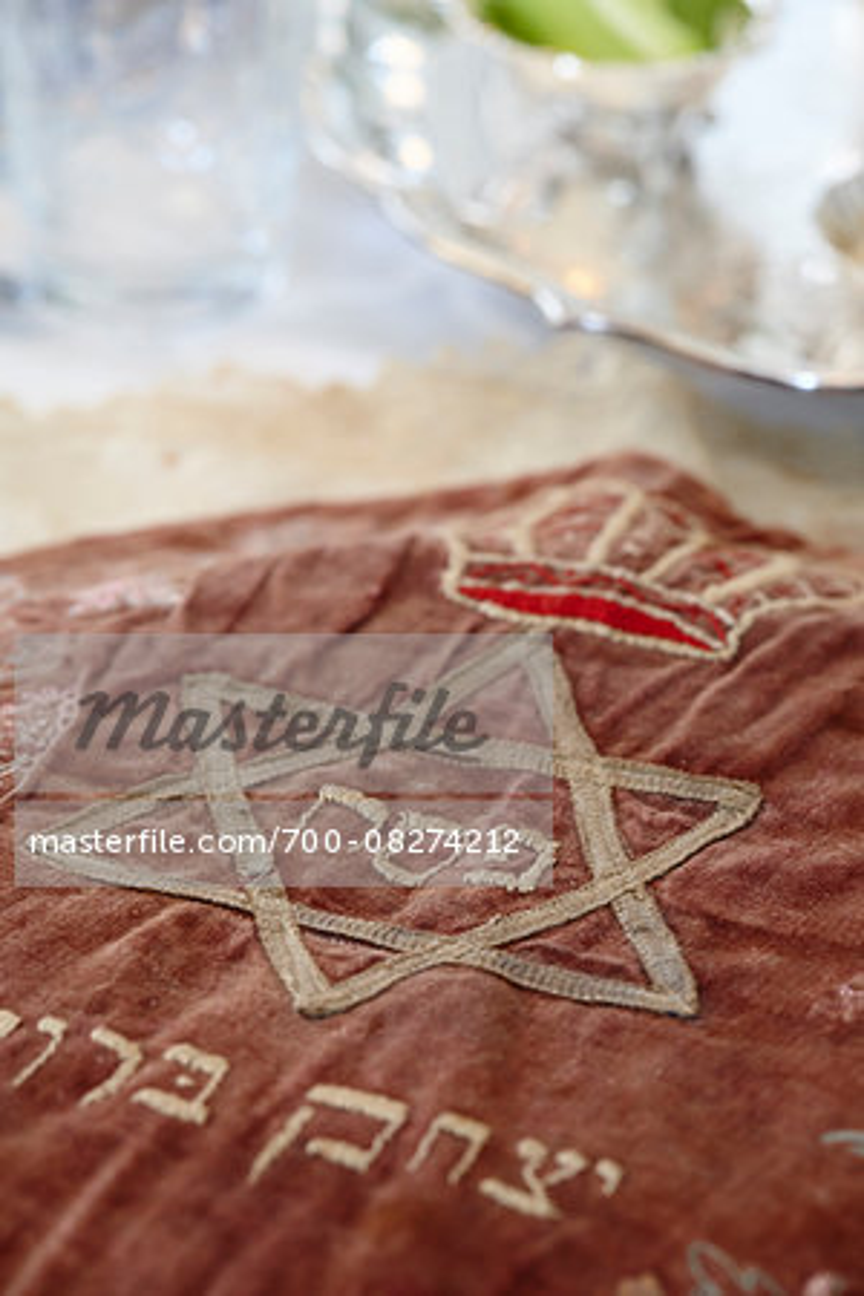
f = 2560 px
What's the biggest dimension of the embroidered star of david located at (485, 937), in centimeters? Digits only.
15

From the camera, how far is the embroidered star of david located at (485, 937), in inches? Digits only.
22

